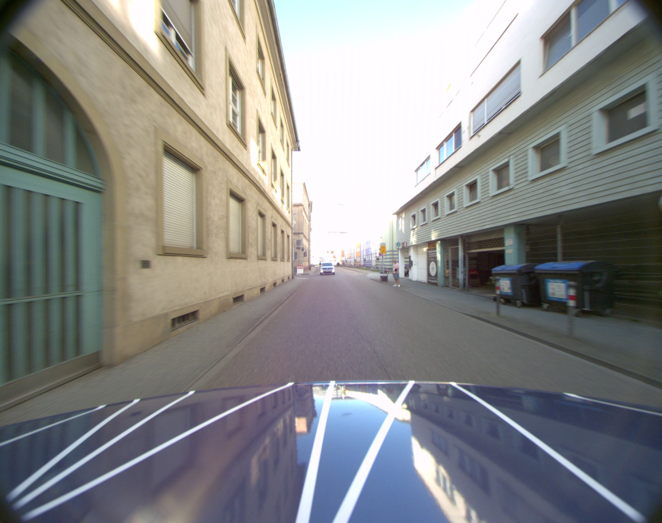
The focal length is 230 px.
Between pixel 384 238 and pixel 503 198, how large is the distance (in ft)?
102

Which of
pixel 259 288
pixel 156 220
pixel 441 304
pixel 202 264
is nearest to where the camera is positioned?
pixel 156 220

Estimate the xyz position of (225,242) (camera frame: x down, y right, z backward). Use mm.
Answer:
(-582, -3227, -7199)

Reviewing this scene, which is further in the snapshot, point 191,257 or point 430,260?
point 430,260

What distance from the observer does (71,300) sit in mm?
3218

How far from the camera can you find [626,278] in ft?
18.3

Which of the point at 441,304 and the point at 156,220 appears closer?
the point at 156,220

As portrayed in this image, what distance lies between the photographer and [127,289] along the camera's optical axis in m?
3.86

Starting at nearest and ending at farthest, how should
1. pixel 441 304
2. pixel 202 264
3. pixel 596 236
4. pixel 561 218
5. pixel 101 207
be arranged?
1. pixel 101 207
2. pixel 202 264
3. pixel 561 218
4. pixel 441 304
5. pixel 596 236

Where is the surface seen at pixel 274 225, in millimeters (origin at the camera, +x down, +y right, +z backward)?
(-2125, -3309, -13940)

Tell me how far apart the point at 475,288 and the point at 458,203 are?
220 inches

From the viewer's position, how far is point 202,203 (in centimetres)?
595

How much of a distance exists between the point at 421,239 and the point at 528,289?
10101 millimetres

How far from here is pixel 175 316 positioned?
493 cm

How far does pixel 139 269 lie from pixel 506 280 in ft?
32.9

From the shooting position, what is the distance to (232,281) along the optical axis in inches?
303

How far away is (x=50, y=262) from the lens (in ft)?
11.3

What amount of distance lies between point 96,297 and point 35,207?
1.35 meters

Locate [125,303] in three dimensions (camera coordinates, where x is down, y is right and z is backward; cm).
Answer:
(68, -331, -380)

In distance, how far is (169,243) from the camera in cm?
512

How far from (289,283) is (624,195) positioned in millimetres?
16110

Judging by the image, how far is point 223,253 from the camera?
711cm

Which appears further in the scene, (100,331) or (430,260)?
(430,260)
